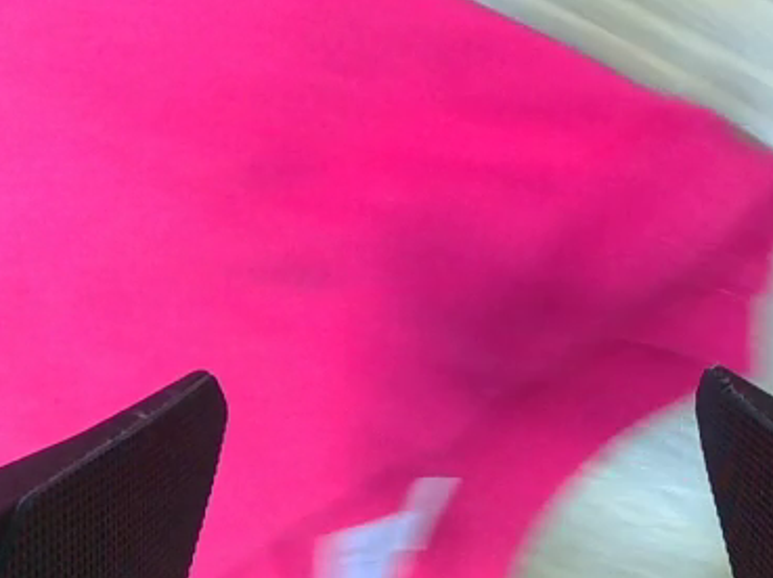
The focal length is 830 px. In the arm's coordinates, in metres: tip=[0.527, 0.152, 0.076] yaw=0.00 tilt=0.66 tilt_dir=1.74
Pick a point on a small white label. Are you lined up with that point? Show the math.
Small white label: at (363, 564)
Spot straight below the gripper: (488, 316)
Gap right in the image ~ -0.036 m
Gap up in the image ~ -0.071 m
Image right, in the arm's axes = (cos(yaw), sin(yaw)) = (cos(0.00), sin(0.00)) = (1.000, 0.000)
Image up, in the arm's axes = (-sin(yaw), cos(yaw)) = (0.000, 1.000)
Move = gap right * image right + gap up * image up = -0.036 * (1.000, 0.000) + (-0.071) * (0.000, 1.000) = (-0.036, -0.071) m
Goal = tip + move = (0.527, 0.152) + (-0.036, -0.071) = (0.491, 0.081) m
Distance to move = sqrt((-0.036)**2 + (-0.071)**2) = 0.080 m
Lined up (within 0.02 m)? 0.080 >= 0.02, so no
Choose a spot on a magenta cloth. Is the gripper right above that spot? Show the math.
Magenta cloth: at (143, 135)
Spot straight below the gripper: (488, 316)
Gap right in the image ~ -0.081 m
Gap up in the image ~ 0.044 m
Image right, in the arm's axes = (cos(yaw), sin(yaw)) = (cos(0.00), sin(0.00)) = (1.000, 0.000)
Image up, in the arm's axes = (-sin(yaw), cos(yaw)) = (0.000, 1.000)
Move = gap right * image right + gap up * image up = -0.081 * (1.000, 0.000) + 0.044 * (0.000, 1.000) = (-0.081, 0.044) m
Goal = tip + move = (0.527, 0.152) + (-0.081, 0.044) = (0.446, 0.196) m
Distance to move = sqrt((-0.081)**2 + 0.044**2) = 0.092 m
Lined up (within 0.02 m)? 0.092 >= 0.02, so no
